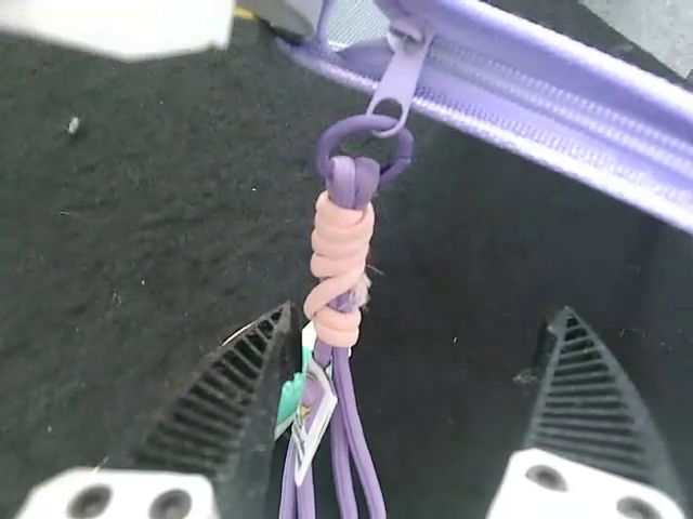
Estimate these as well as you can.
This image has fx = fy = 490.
Pixel (571,189) sits 26.3 cm from the camera.
In this image, the depth of pixel (569,248) is roughly 24.4 cm.
Along the camera's viewing axis, pixel (170,277) is 20.0 cm out.
